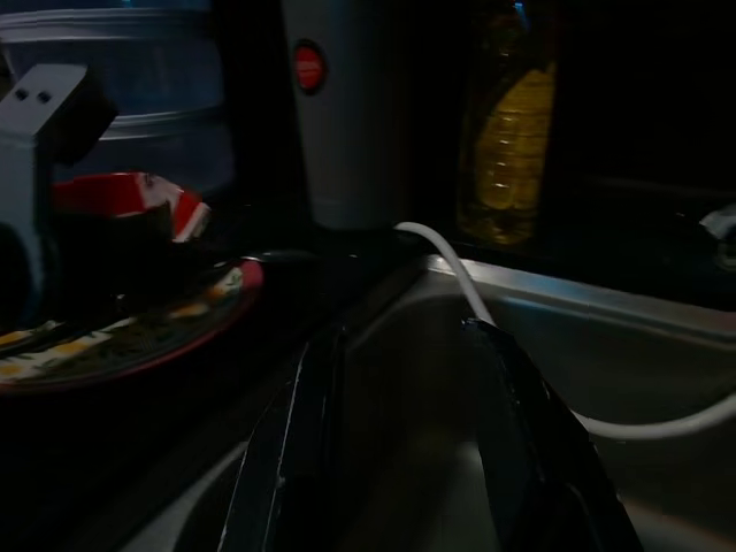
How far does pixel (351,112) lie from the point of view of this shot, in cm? 41.1
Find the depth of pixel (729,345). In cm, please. 33.5
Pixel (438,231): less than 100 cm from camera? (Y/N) Y
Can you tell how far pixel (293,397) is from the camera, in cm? 8.2
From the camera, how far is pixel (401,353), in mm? 400
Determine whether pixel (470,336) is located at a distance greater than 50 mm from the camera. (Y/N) Y
